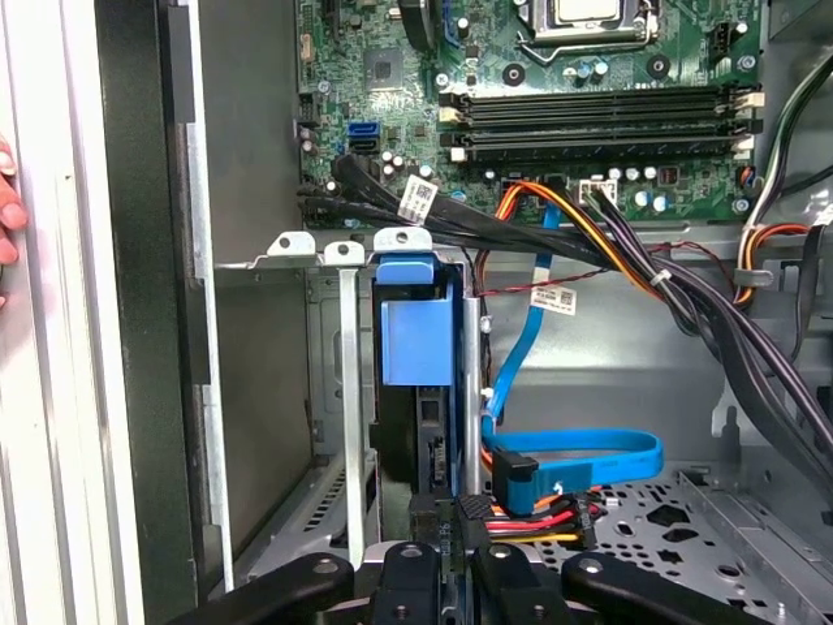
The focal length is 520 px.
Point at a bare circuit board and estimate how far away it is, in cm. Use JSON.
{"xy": [475, 111], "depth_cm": 27.6}
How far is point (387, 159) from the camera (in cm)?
28.2
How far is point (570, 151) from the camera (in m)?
0.265
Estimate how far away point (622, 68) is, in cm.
27.2
